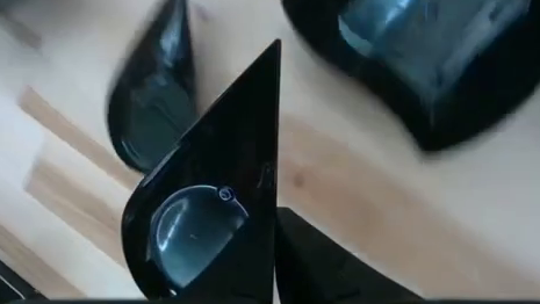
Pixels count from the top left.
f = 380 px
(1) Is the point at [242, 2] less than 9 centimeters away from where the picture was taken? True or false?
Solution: false
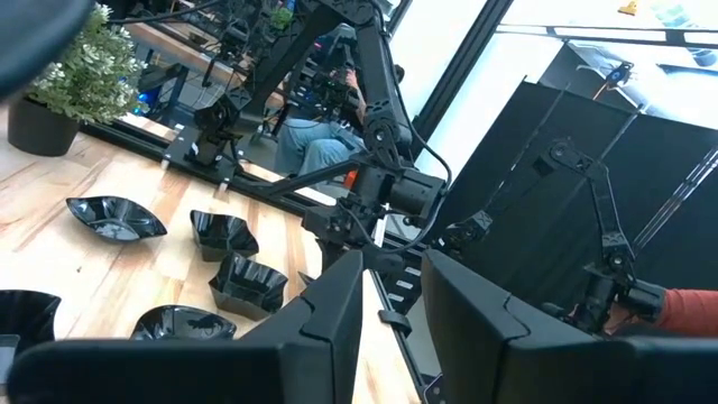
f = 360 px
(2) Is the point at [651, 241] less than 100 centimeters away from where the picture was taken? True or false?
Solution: false
